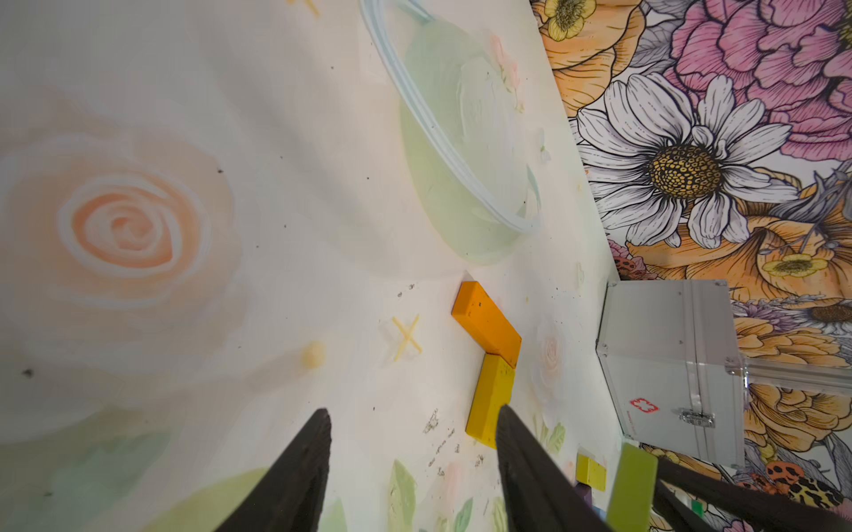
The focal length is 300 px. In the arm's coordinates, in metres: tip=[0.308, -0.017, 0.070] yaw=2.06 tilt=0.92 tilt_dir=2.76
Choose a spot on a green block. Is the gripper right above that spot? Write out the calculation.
Green block: at (628, 512)
Spot straight below the gripper: (316, 378)
Offset right in the image ≈ 0.109 m
Offset up in the image ≈ -0.063 m
Image right, in the arm's axes = (cos(yaw), sin(yaw)) = (cos(2.06), sin(2.06)) = (-0.470, 0.883)
Image up, in the arm's axes = (-sin(yaw), cos(yaw)) = (-0.883, -0.470)
Move = offset right * image right + offset up * image up = 0.109 * (-0.470, 0.883) + (-0.063) * (-0.883, -0.470) = (0.004, 0.126) m
Goal = tip + move = (0.308, -0.017) + (0.004, 0.126) = (0.312, 0.109) m
Length of the move = sqrt(0.004^2 + 0.126^2) = 0.126 m
Lined up (within 0.02 m)? 0.126 >= 0.02, so no
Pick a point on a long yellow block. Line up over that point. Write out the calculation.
Long yellow block: at (590, 470)
Spot straight below the gripper: (316, 378)
Offset right in the image ≈ 0.371 m
Offset up in the image ≈ -0.187 m
Image right, in the arm's axes = (cos(yaw), sin(yaw)) = (cos(2.06), sin(2.06)) = (-0.470, 0.883)
Image up, in the arm's axes = (-sin(yaw), cos(yaw)) = (-0.883, -0.470)
Move = offset right * image right + offset up * image up = 0.371 * (-0.470, 0.883) + (-0.187) * (-0.883, -0.470) = (-0.009, 0.415) m
Goal = tip + move = (0.308, -0.017) + (-0.009, 0.415) = (0.299, 0.398) m
Length of the move = sqrt((-0.009)^2 + 0.415^2) = 0.415 m
Already lined up (within 0.02 m)? 0.415 >= 0.02, so no
